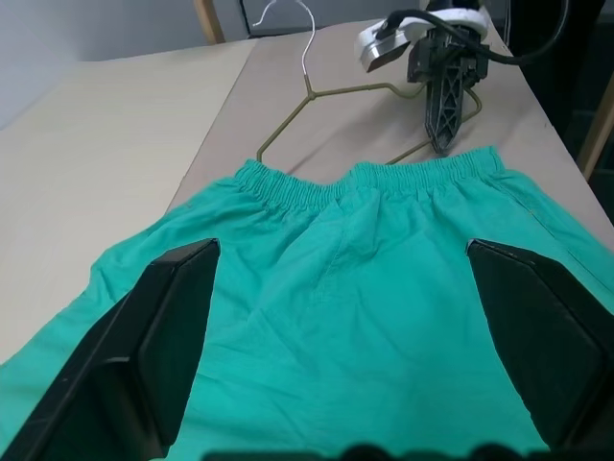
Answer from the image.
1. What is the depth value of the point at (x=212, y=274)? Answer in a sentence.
Measured from the camera, the point at (x=212, y=274) is 100 millimetres away.
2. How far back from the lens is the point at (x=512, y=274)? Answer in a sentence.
The point at (x=512, y=274) has a depth from the camera of 82 millimetres.
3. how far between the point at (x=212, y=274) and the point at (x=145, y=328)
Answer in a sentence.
As the crow flies, the point at (x=212, y=274) to the point at (x=145, y=328) is 37 millimetres.
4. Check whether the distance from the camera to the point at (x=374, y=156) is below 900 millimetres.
yes
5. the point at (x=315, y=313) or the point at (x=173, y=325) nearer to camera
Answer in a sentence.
Measured from the camera, the closer of the point at (x=315, y=313) and the point at (x=173, y=325) is the point at (x=173, y=325).
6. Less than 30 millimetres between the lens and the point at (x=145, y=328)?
no
